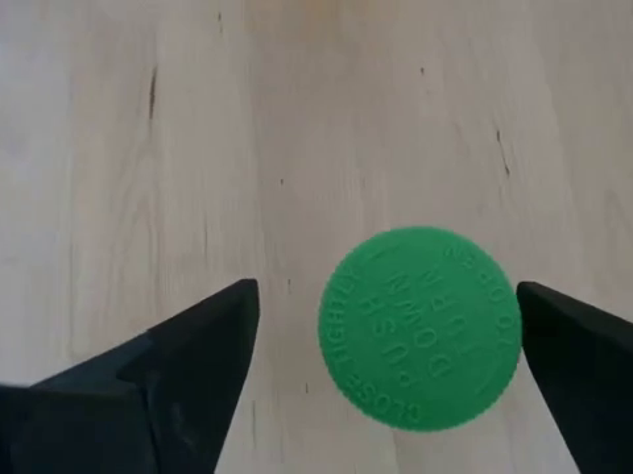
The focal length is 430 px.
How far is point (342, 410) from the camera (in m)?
0.175
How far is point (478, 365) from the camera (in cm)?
8.5
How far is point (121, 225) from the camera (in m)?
0.198
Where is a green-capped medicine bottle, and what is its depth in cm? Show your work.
Pixel: (421, 327)
Endpoints: (420, 227), (420, 431)
Apparent size = 431 - 227 = 204 px
True size ≈ 4.1 cm
Distance from the camera = focal length · true size / apparent size = 430 · 4.1 / 204 = 8.6 cm
